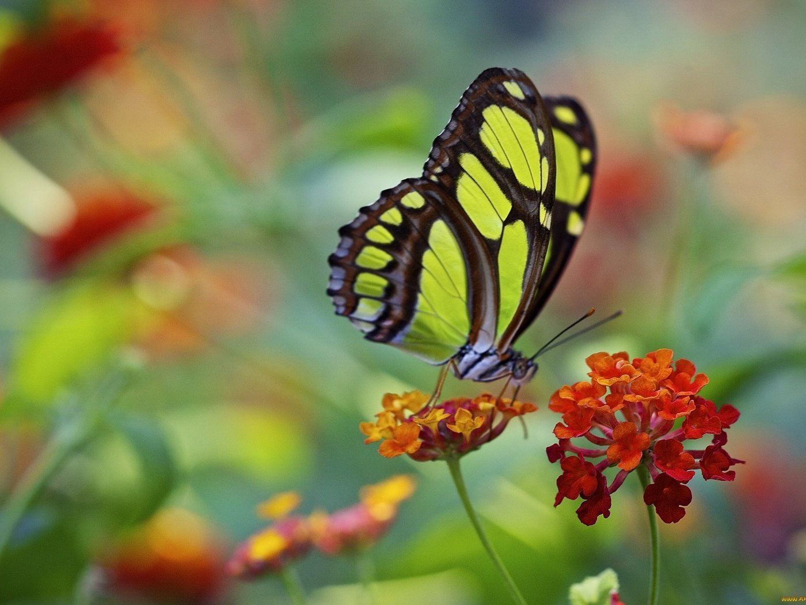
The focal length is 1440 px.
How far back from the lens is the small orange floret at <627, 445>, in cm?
20.9
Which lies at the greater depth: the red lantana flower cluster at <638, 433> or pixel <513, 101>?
pixel <513, 101>
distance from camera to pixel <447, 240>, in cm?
28.7
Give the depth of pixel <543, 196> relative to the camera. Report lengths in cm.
26.1
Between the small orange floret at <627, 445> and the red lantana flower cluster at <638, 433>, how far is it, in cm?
0.5
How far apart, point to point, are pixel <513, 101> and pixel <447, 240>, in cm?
4.0
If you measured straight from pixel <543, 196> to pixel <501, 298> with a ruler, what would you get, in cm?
3.5
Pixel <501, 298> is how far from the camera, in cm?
29.0
